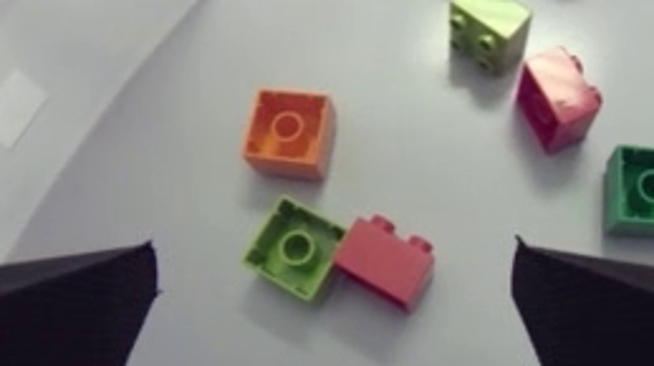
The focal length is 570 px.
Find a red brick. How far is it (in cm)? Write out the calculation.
Position in the image: (382, 258)
Edge pixels: (347, 235), (427, 283)
Span in pixels = √((427 − 347)² + (283 − 235)²) = 93 px
Real span ≈ 3.3 cm
Distance = focal length × real span ÷ span in pixels = 570 × 3.3 ÷ 93 = 20.2 cm
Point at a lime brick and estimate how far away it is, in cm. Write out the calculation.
Position in the image: (296, 248)
Edge pixels: (259, 232), (331, 268)
Span in pixels = √((331 − 259)² + (268 − 232)²) = 80 px
Real span ≈ 3.2 cm
Distance = focal length × real span ÷ span in pixels = 570 × 3.2 ÷ 80 = 22.8 cm
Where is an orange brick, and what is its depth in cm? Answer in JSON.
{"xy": [289, 132], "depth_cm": 24.2}
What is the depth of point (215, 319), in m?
0.225
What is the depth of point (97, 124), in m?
0.276
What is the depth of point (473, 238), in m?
0.222
